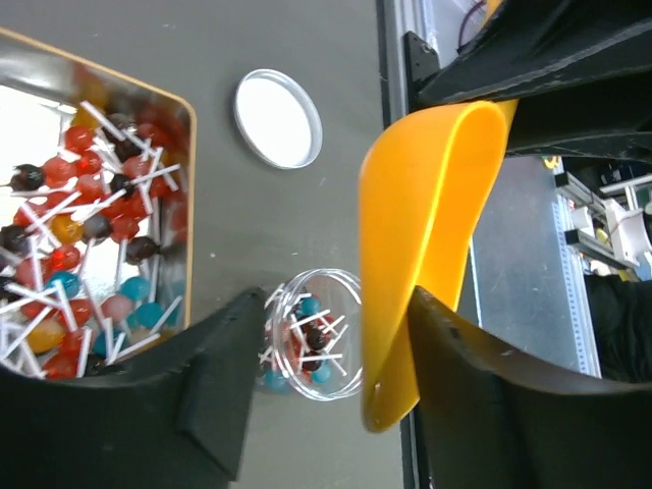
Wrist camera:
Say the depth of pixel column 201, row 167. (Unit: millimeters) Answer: 280 mm.
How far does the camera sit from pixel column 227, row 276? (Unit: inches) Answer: 10.9 in.
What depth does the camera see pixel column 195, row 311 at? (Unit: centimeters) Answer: 25.6 cm.
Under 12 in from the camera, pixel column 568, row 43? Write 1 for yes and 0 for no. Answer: 1
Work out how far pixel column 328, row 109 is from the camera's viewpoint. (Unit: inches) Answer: 15.3 in.
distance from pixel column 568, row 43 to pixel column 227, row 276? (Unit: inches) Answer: 9.0 in.
